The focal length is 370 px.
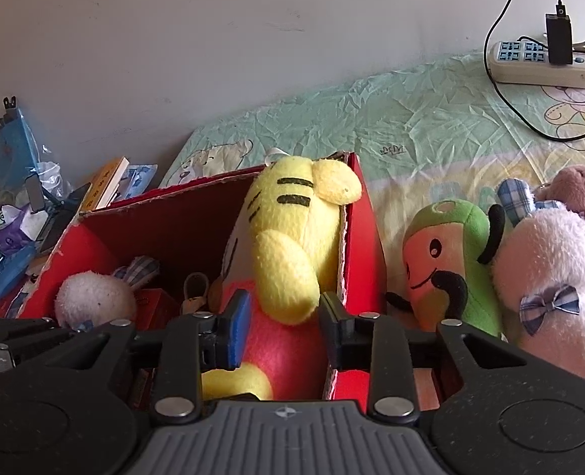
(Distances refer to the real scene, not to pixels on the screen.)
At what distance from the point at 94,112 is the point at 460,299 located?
82.8 cm

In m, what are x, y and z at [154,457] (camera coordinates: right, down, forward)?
(-0.019, 0.032, 0.044)

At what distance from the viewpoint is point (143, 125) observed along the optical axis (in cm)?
75.3

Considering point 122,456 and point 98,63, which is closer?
point 122,456

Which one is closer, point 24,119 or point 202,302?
point 202,302

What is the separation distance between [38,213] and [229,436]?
2.999 ft

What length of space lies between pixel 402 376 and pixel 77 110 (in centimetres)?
90.1

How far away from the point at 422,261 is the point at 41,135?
958mm

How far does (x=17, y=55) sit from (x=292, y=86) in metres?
0.669

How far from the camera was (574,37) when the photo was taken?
0.474m

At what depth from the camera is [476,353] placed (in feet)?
0.270

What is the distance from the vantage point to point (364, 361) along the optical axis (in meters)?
0.104

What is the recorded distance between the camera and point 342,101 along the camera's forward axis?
1.933 feet

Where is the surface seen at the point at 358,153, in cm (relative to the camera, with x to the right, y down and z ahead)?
(8.6, -10.8, 47.5)

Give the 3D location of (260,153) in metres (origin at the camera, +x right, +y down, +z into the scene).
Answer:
(-0.050, -0.129, 0.567)

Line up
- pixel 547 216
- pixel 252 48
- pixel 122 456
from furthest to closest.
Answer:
pixel 252 48
pixel 547 216
pixel 122 456

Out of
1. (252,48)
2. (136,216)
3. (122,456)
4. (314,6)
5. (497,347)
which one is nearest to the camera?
(122,456)

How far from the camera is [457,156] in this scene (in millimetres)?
400

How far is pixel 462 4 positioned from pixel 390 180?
1.222 feet

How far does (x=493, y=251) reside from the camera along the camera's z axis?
22.3 cm

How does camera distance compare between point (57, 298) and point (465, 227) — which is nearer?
point (465, 227)

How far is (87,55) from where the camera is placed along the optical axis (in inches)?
24.87

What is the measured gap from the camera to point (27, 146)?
74.5 centimetres
